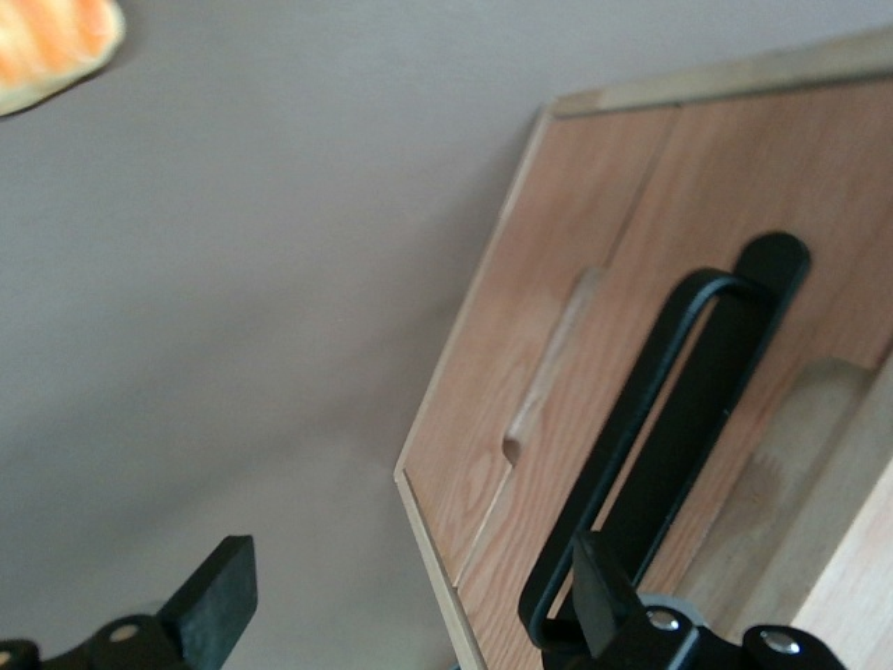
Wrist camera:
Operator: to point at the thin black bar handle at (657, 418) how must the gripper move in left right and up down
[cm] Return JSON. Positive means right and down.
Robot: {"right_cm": 9.1, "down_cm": -1.7}
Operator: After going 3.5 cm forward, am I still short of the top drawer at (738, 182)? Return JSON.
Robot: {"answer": true}
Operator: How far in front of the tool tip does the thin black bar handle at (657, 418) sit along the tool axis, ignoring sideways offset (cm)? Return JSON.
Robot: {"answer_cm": 4.4}
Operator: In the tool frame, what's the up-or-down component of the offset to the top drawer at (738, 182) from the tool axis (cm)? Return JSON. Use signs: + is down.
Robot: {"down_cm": -10.7}
